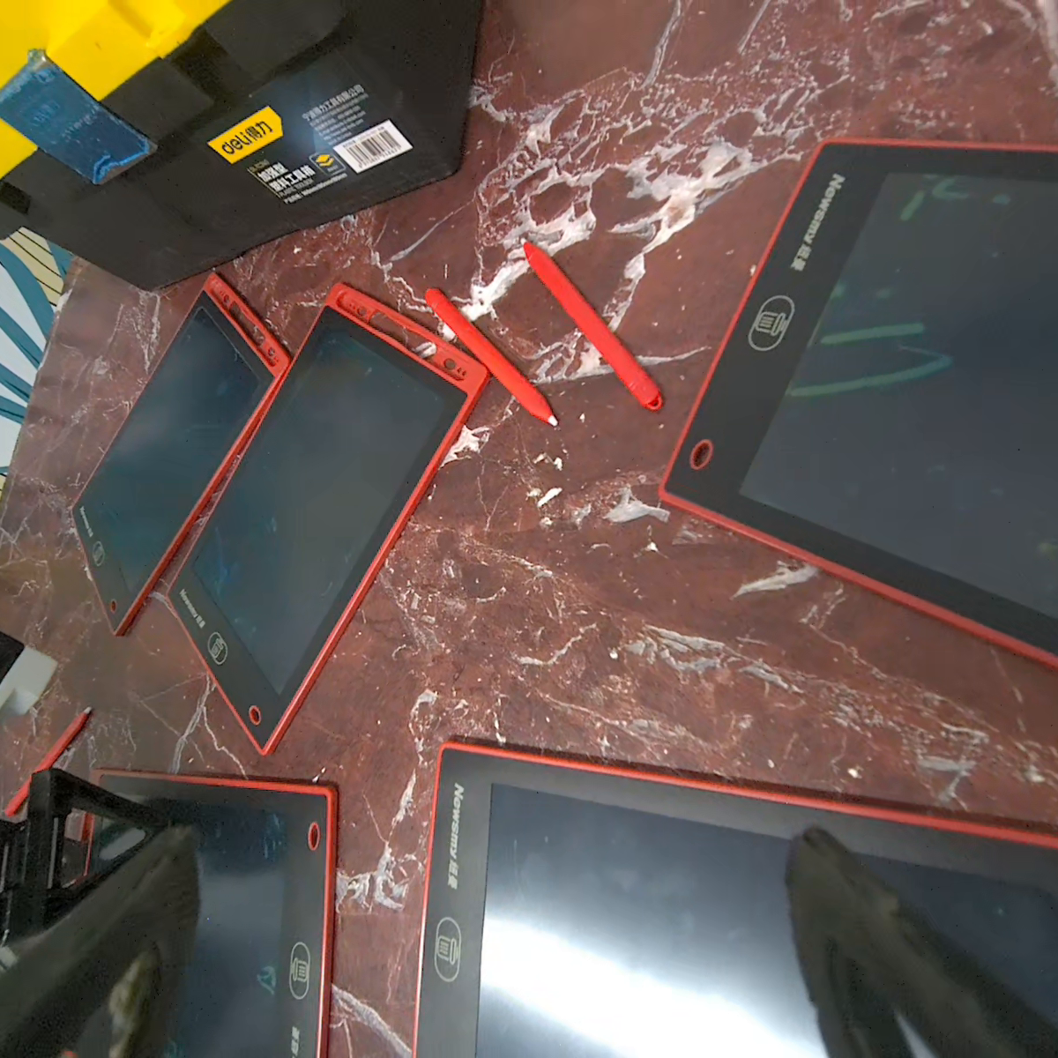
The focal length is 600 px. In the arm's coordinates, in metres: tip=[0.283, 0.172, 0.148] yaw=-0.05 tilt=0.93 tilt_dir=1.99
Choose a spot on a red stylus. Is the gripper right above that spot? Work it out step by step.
Red stylus: pixel (564, 292)
Going straight down, the gripper lands at: (691, 800)
Offset right in the picture ≈ -0.035 m
Offset up in the picture ≈ 0.202 m
Picture right, in the arm's axes = (cos(yaw), sin(yaw)) = (cos(-0.05), sin(-0.05)) = (0.999, -0.050)
Picture up, in the arm's axes = (-sin(yaw), cos(yaw)) = (0.050, 0.999)
Move = offset right · picture right + offset up · picture up = -0.035 · (0.999, -0.050) + 0.202 · (0.050, 0.999) = (-0.025, 0.204) m
New position = tip + move = (0.283, 0.172) + (-0.025, 0.204) = (0.258, 0.376) m
Distance to move = √((-0.025)² + 0.204²) = 0.206 m
Lined up (within 0.02 m)? 0.206 ≥ 0.02, so no
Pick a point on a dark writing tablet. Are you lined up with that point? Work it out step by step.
Dark writing tablet: pixel (194, 416)
Going straight down, the gripper lands at: (691, 800)
Offset right in the picture ≈ -0.322 m
Offset up in the picture ≈ 0.219 m
Picture right, in the arm's axes = (cos(yaw), sin(yaw)) = (cos(-0.05), sin(-0.05)) = (0.999, -0.050)
Picture up, in the arm's axes = (-sin(yaw), cos(yaw)) = (0.050, 0.999)
Move = offset right · picture right + offset up · picture up = -0.322 · (0.999, -0.050) + 0.219 · (0.050, 0.999) = (-0.311, 0.235) m
New position = tip + move = (0.283, 0.172) + (-0.311, 0.235) = (-0.028, 0.407) m
Distance to move = √((-0.311)² + 0.235²) = 0.390 m
Lined up (within 0.02 m)? 0.390 ≥ 0.02, so no
